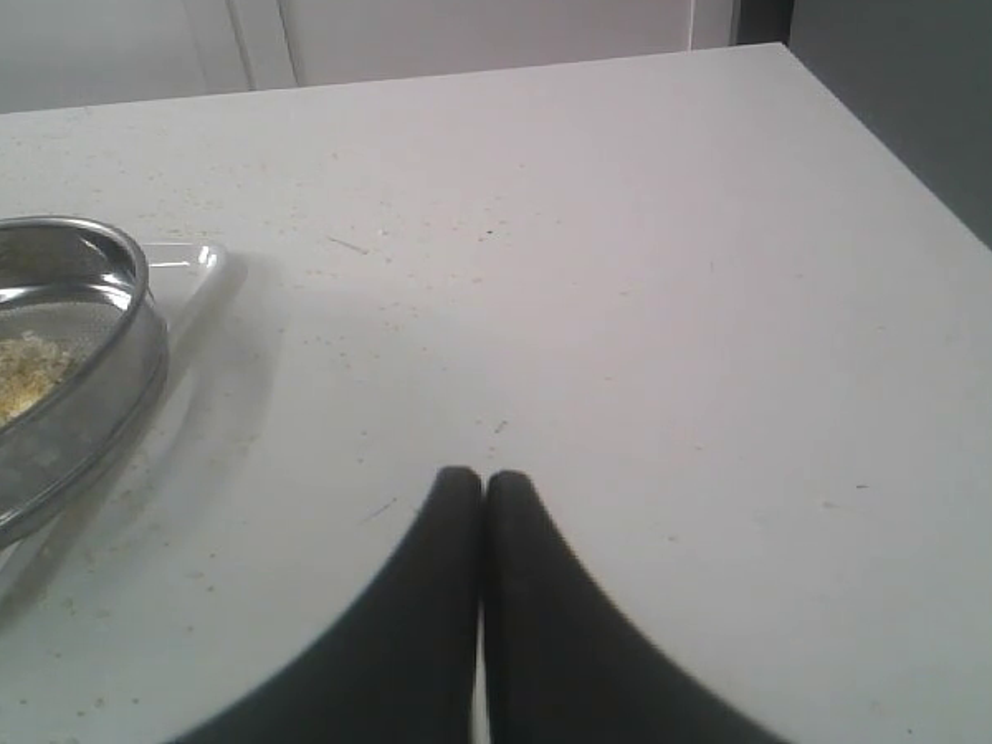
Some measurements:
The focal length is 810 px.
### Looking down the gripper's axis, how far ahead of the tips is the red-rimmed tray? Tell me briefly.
I'd need a view that shows the red-rimmed tray, and this one doesn't.

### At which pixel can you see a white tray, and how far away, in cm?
(189, 273), 46.7cm

